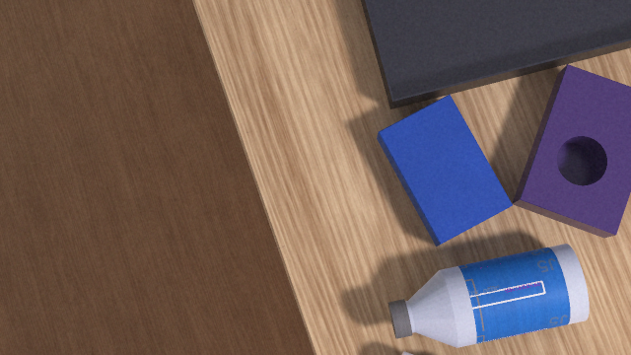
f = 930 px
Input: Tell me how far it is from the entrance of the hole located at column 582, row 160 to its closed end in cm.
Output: 3
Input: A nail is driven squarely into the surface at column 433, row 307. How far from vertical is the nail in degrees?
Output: 34
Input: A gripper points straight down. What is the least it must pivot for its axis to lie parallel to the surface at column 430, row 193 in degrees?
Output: 90
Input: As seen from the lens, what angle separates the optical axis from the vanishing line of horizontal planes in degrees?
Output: 82
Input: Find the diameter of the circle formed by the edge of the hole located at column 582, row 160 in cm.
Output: 4
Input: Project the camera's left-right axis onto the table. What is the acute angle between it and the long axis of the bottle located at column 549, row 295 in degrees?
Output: 12
